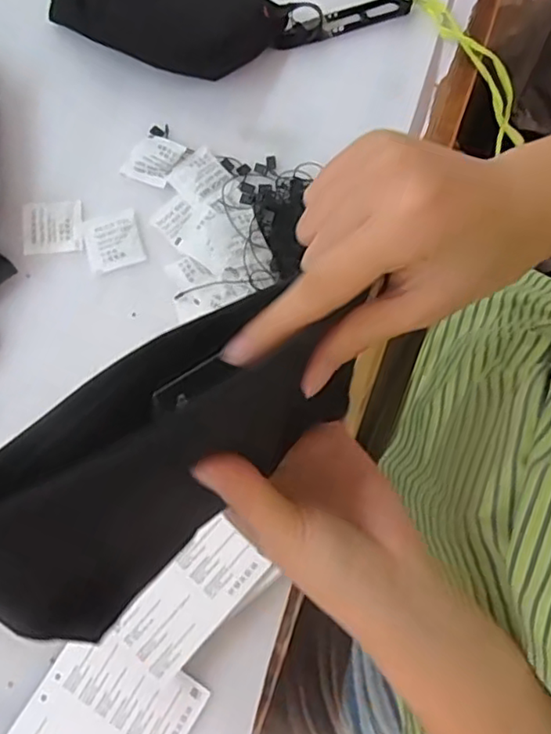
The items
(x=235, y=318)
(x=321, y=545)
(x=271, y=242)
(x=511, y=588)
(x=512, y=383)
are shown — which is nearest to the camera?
(x=235, y=318)

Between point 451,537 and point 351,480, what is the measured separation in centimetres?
9.1

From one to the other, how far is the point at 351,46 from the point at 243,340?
1.120 ft

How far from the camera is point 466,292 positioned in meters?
0.240

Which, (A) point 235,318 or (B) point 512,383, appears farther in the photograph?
(B) point 512,383

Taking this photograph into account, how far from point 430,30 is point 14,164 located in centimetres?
34.1

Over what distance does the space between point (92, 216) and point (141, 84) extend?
108mm

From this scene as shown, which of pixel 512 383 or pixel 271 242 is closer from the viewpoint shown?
pixel 512 383

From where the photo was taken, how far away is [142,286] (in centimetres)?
44.1

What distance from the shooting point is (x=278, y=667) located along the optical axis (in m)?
0.411

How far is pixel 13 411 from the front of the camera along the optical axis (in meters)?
0.420

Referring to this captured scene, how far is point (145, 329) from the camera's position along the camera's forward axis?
1.430 feet

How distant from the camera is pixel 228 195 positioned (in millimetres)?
449

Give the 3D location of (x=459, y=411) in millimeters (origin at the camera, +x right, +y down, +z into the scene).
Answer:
(118, 27, 409)

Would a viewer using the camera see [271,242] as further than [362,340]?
Yes

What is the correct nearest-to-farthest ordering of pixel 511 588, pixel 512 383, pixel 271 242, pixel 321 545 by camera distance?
pixel 321 545 < pixel 511 588 < pixel 512 383 < pixel 271 242

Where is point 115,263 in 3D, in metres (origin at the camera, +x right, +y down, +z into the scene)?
(-0.115, -0.076, 0.443)

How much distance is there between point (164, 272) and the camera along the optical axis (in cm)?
44.0

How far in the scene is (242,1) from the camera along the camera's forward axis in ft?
1.522

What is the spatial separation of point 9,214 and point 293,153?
0.707 ft

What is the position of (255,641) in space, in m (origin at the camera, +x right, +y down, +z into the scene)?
(-0.012, 0.165, 0.406)

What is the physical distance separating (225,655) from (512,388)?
0.782 feet

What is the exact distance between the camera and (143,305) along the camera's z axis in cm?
43.9
